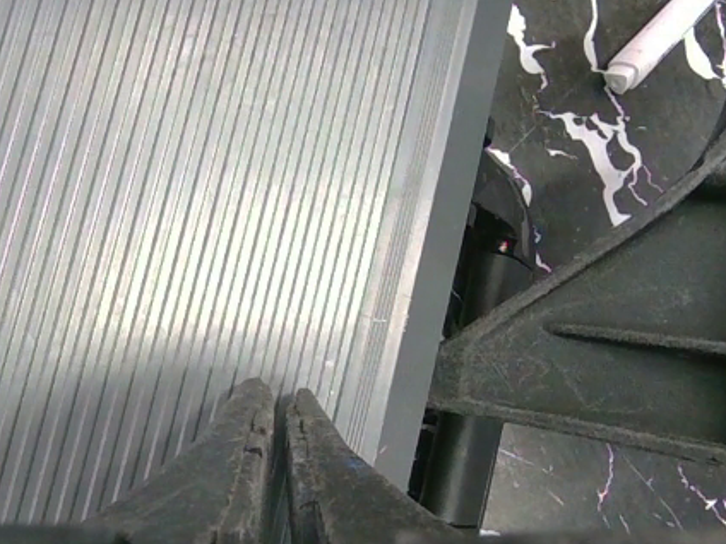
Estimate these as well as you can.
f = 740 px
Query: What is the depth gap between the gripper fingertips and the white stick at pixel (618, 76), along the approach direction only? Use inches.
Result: Around 6.2 in forward.
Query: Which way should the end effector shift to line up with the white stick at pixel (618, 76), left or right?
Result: Pretty sure it's right.
